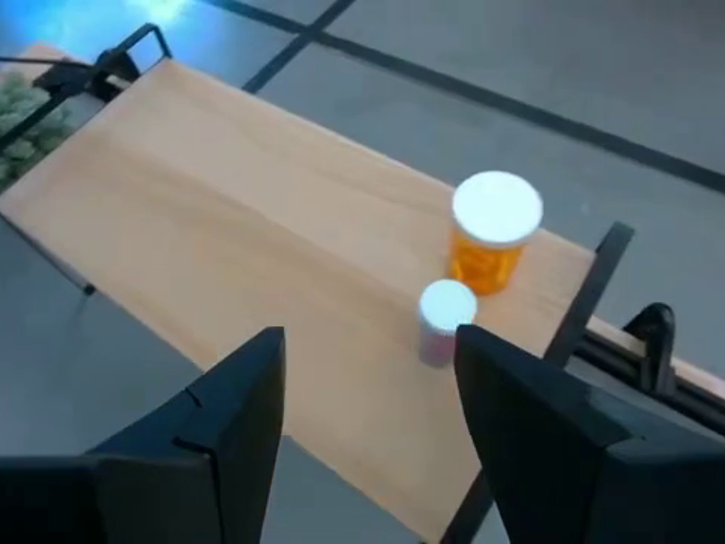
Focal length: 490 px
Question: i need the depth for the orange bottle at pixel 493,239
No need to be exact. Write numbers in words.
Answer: twenty-five centimetres

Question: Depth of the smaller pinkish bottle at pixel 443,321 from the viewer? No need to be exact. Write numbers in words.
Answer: twenty-three centimetres

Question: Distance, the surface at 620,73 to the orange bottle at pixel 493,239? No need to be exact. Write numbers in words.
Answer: one hundred eighty-eight centimetres

